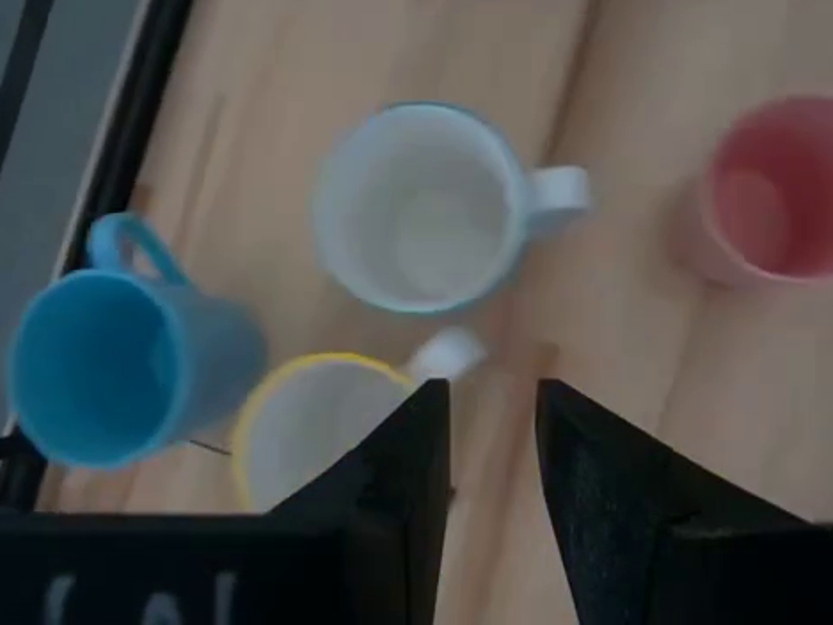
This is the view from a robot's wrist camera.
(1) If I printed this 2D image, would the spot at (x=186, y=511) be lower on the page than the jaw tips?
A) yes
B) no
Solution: A
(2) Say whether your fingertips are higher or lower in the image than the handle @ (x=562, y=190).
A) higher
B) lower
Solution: B
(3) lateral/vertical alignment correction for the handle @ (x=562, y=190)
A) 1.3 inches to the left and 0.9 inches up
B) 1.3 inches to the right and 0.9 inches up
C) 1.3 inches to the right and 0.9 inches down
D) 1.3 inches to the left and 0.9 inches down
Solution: B
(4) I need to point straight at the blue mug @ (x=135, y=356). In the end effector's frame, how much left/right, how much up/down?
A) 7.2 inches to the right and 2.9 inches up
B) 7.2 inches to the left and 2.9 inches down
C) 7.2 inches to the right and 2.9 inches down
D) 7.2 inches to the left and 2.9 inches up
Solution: B
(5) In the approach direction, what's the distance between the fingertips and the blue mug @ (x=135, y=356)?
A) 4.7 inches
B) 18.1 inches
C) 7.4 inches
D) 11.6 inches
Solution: C
